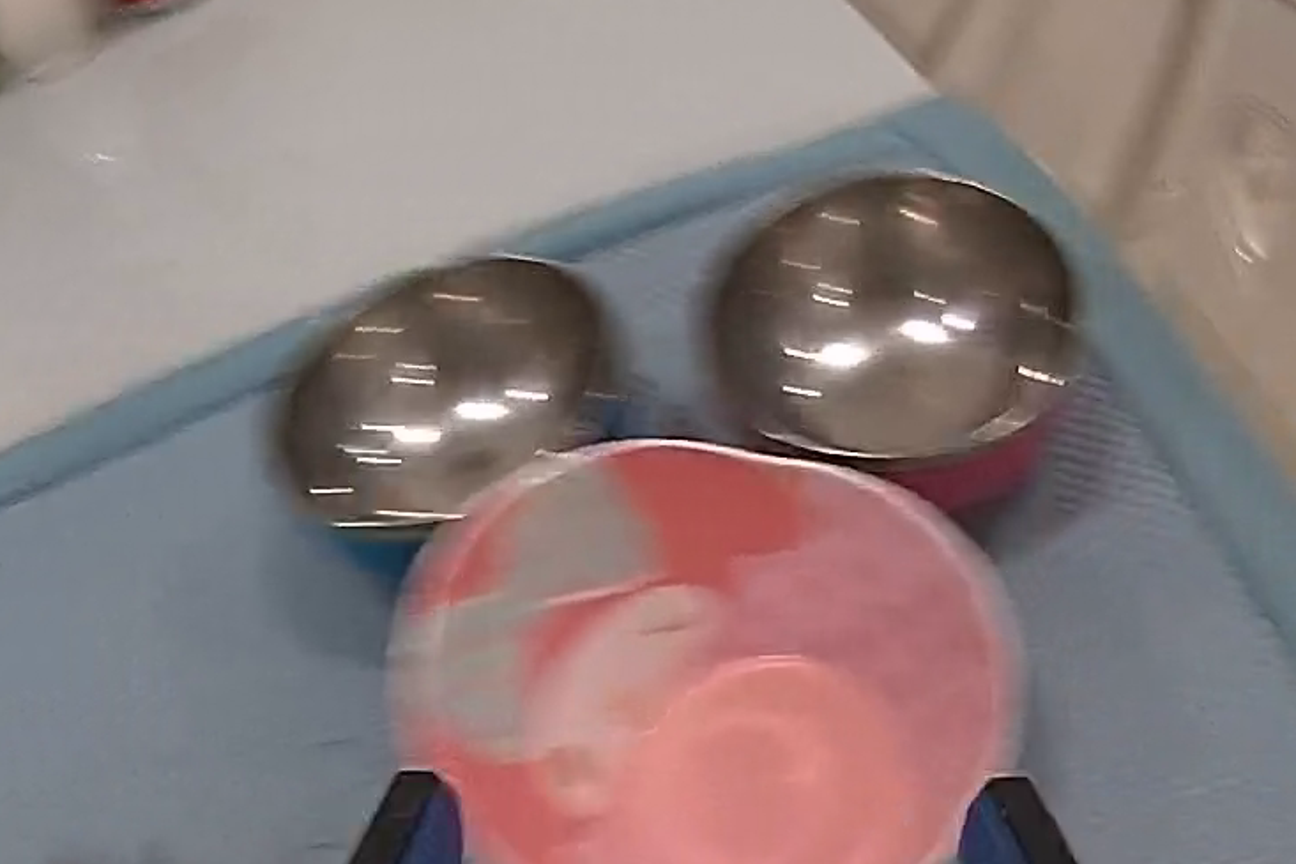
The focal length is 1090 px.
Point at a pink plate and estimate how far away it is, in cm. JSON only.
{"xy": [711, 693], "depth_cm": 32.7}
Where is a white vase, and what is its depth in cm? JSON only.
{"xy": [34, 7], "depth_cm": 70.1}
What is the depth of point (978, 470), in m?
0.314
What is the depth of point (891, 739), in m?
0.308
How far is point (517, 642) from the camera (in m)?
0.289
